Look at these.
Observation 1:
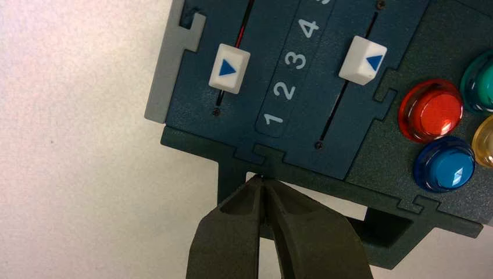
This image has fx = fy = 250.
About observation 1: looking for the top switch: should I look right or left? right
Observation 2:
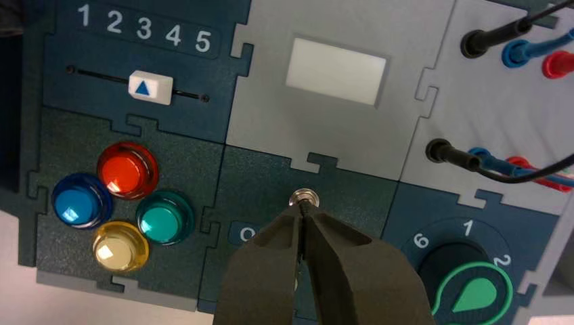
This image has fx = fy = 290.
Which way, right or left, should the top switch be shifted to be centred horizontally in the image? right
